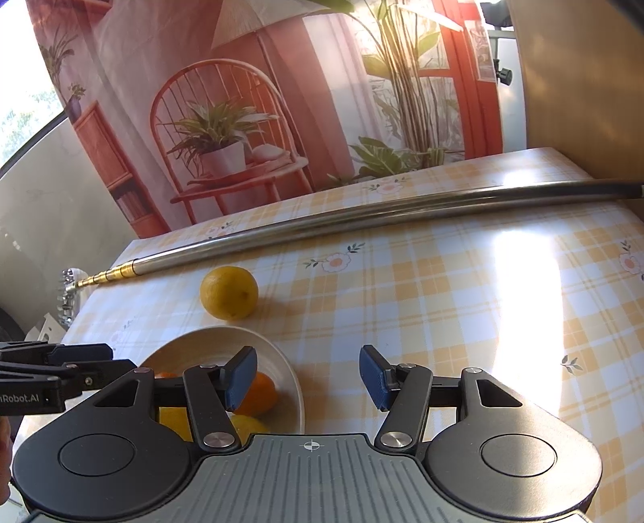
Query: What distance is the spot at pixel (218, 182) from the camera at?
Result: Around 32.0 inches.
Query: How far off is the spot at pixel (249, 367) from whoever took this picture?
Result: I'd say 4.7 inches.
Query: Compute the depth of the spot at pixel (528, 305) in camera coordinates.
Result: It's roughly 7.8 inches from the lens.
Query: Which of the two, the spot at pixel (333, 252) or the spot at pixel (229, 303), is further from the camera?
Result: The spot at pixel (333, 252) lies farther out.
Query: Let me know the depth of the spot at pixel (149, 315).
Result: About 14.6 inches.
